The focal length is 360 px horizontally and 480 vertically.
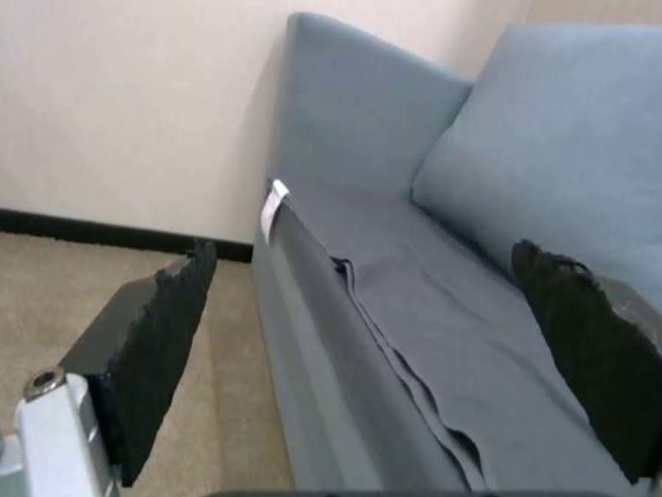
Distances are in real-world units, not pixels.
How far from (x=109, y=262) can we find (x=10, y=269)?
0.621 feet

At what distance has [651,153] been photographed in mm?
572

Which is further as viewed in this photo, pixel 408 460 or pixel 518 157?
pixel 518 157

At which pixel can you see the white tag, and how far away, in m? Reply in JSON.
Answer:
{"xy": [276, 203], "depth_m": 0.734}

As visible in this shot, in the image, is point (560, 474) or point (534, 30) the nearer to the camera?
point (560, 474)

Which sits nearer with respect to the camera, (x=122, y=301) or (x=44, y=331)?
(x=122, y=301)

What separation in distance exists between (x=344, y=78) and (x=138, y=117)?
1.734ft

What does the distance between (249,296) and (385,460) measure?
2.383ft

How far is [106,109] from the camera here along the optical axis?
2.948ft

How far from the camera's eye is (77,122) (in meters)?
0.888

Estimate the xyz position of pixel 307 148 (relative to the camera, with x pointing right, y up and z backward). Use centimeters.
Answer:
(-5.9, 19.1, -93.6)

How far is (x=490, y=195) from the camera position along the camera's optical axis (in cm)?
76.4

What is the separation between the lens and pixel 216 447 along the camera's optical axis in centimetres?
62.0

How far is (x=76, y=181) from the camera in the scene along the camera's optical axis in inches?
36.46

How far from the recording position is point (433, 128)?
1007 mm

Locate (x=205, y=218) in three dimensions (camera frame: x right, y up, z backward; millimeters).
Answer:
(-367, 66, -1072)

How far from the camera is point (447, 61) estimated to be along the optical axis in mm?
1161

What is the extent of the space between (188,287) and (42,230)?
1.071m

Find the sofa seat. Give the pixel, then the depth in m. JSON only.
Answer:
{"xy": [425, 323], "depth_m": 0.423}
